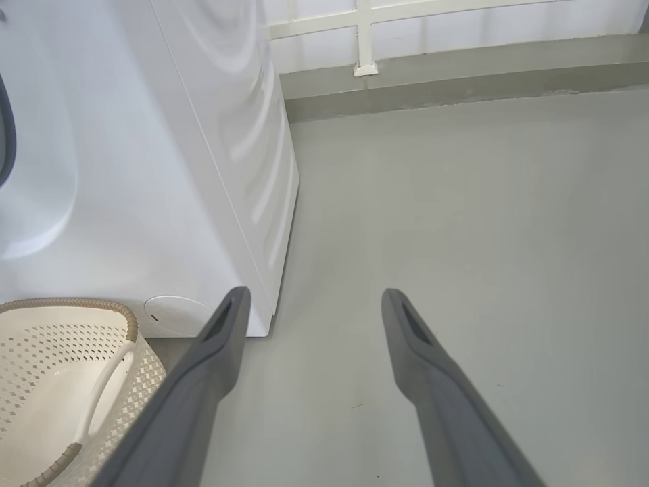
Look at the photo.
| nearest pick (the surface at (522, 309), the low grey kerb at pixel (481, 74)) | the surface at (522, 309) |
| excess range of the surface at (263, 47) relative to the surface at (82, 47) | 0.28 m |
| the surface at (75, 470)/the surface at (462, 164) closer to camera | the surface at (75, 470) |
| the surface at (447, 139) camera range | 0.76 m |
